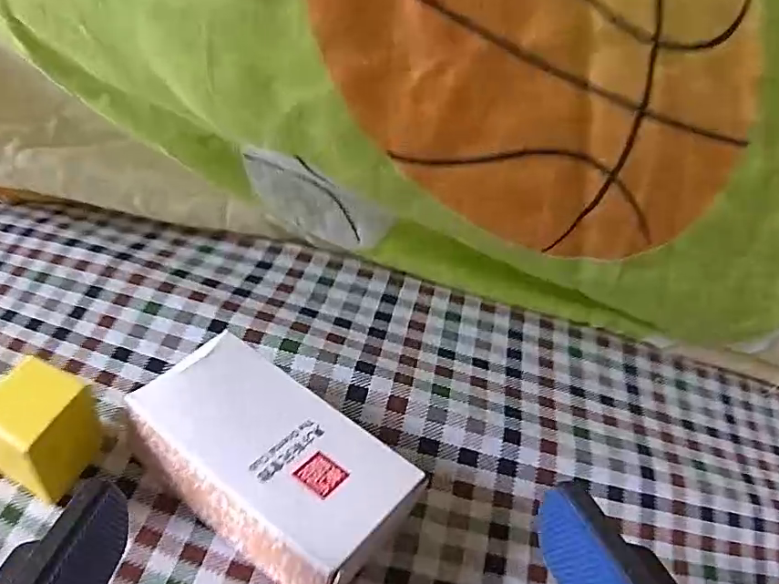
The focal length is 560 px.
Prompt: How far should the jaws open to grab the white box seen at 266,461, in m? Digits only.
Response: 0.047

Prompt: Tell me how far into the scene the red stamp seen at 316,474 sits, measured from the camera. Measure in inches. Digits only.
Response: 5.5

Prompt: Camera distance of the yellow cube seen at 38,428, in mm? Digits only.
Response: 132

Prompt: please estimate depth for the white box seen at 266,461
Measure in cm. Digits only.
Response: 14.0

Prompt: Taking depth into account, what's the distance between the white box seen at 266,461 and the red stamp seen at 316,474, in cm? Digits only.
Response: 1.3

